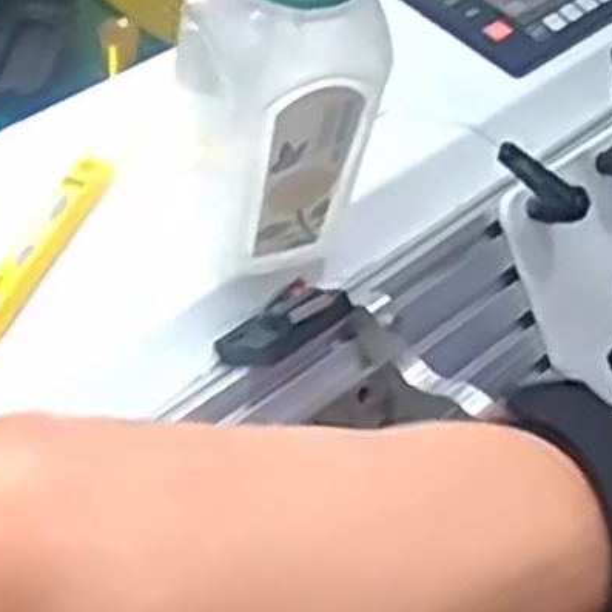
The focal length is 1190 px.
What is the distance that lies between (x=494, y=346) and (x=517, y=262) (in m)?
0.038

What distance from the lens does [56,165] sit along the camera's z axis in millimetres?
433

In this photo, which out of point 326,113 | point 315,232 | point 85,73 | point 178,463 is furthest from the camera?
point 85,73

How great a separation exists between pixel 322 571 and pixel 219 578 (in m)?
0.021

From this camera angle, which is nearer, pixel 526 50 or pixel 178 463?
pixel 178 463

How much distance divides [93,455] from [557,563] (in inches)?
3.66

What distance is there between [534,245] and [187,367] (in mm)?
150

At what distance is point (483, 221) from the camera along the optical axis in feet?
1.583

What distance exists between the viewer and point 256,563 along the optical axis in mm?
228

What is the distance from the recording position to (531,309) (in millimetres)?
488

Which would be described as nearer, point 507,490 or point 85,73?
point 507,490

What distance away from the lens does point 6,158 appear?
43.0 cm

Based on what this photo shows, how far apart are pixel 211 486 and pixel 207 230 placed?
0.672ft

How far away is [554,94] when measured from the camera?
491 mm

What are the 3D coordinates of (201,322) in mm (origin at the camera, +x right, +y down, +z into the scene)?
(-38, 6, 427)

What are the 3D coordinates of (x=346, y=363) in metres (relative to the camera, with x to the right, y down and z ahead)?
(0.014, 0.020, 0.436)

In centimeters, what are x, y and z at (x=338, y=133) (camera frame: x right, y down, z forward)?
(1.0, -5.6, 38.4)

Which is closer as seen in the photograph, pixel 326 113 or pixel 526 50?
pixel 326 113

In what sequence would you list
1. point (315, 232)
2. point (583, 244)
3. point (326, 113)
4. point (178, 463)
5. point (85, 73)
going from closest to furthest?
point (178, 463) → point (326, 113) → point (315, 232) → point (583, 244) → point (85, 73)

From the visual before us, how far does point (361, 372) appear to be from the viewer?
1.422ft

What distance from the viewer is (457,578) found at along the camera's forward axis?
0.237 meters

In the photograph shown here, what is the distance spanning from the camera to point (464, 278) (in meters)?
0.492

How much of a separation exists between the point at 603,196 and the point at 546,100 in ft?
0.159
